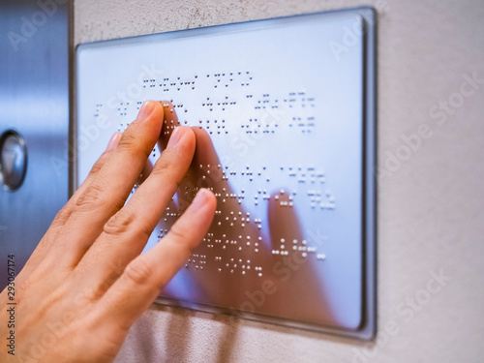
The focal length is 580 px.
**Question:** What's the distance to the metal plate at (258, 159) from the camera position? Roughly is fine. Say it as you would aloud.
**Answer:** Three hundred nineteen millimetres

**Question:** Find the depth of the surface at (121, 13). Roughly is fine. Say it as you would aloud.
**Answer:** Three hundred seventy-two millimetres

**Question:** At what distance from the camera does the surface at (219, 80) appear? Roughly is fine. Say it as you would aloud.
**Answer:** Three hundred thirty-one millimetres

